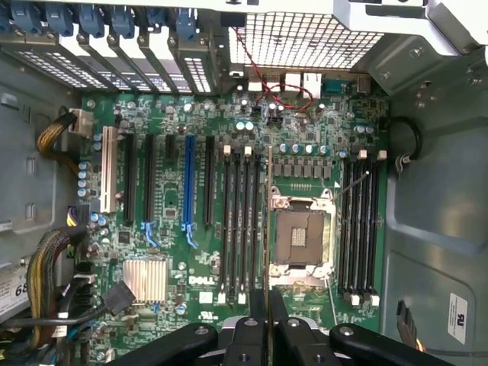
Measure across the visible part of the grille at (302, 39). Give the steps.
Actual size ≈ 10.0 cm
Edge pixels: (242, 38), (375, 42)
Size in pixels = √((375 − 242)² + (42 − 38)²) = 133 px
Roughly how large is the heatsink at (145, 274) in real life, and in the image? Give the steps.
Actual size ≈ 4.6 cm
Edge pixels: (145, 259), (145, 303)
Size in pixels = 303 − 259 = 44 px
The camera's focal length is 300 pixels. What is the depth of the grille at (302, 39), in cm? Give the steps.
Depth = focal length × actual size ÷ size in pixels = 300 × 10.0 ÷ 133 = 22.6 cm
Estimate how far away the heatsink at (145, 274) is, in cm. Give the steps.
Depth = focal length × actual size ÷ size in pixels = 300 × 4.6 ÷ 44 = 31.4 cm
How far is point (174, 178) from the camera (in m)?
0.32
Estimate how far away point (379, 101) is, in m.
0.32
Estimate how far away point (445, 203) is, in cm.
22.5
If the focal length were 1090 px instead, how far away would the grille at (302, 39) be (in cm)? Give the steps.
Depth = focal length × actual size ÷ size in pixels = 1090 × 10.0 ÷ 133 = 82.0 cm
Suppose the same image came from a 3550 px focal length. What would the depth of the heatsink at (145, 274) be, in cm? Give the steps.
Depth = focal length × actual size ÷ size in pixels = 3550 × 4.6 ÷ 44 = 371.1 cm
